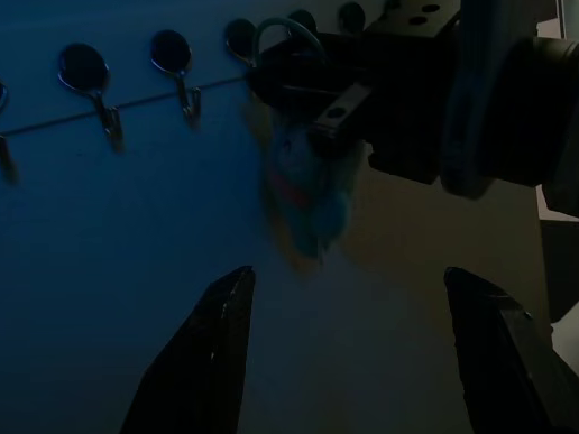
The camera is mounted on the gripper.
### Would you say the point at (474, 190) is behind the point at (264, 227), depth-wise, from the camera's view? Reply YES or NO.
NO.

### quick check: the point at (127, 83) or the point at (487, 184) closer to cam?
The point at (487, 184).

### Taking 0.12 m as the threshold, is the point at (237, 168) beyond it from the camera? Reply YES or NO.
YES.

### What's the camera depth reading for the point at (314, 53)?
0.207 m.

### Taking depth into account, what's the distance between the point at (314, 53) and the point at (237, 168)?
0.072 m.

